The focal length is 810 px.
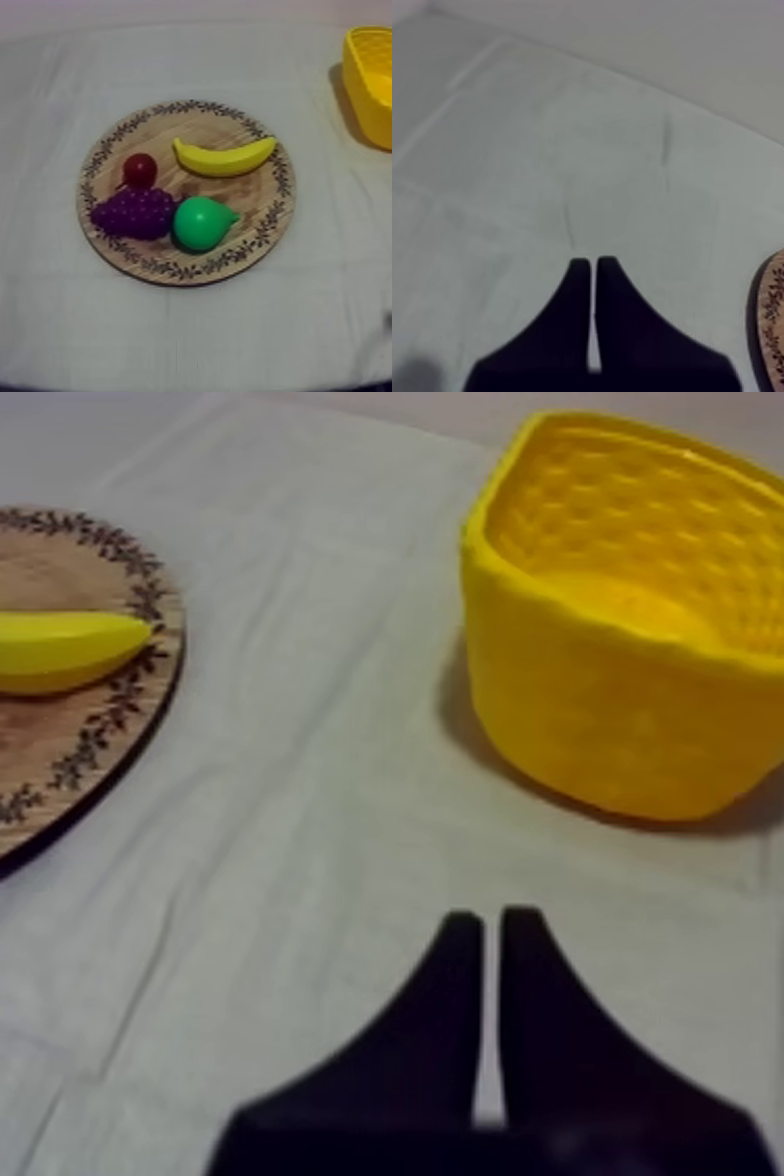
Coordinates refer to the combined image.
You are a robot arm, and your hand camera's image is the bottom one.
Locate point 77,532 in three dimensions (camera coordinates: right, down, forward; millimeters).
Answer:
(-193, -149, 447)

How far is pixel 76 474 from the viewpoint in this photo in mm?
515

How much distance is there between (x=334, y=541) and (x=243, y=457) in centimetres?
13.2

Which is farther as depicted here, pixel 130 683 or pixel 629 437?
pixel 629 437

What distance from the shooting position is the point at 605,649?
0.28m

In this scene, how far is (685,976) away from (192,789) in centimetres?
21.6

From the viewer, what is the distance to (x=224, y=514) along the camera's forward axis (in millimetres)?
488

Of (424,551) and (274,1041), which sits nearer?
(274,1041)

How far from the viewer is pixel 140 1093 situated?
0.25 m

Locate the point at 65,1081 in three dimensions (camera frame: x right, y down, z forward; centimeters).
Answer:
(-11.4, 9.9, 24.8)

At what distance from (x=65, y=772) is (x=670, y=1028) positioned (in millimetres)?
264

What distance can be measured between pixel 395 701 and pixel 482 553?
0.364ft

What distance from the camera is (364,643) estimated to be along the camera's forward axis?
0.41 meters

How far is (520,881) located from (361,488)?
12.59 inches

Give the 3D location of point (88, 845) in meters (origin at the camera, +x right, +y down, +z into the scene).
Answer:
(-0.124, 0.024, 0.314)

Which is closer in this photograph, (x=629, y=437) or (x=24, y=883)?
(x=24, y=883)

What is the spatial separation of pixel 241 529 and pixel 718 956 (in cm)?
36.5

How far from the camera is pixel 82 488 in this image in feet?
1.65

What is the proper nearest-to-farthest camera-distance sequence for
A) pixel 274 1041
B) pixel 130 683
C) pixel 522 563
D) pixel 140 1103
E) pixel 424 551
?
pixel 140 1103 → pixel 274 1041 → pixel 130 683 → pixel 522 563 → pixel 424 551

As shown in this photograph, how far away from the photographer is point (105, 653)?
352 millimetres

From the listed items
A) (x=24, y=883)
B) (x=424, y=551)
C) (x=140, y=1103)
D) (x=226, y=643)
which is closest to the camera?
(x=140, y=1103)

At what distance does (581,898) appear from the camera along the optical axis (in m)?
0.32

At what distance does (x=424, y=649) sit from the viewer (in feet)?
1.36
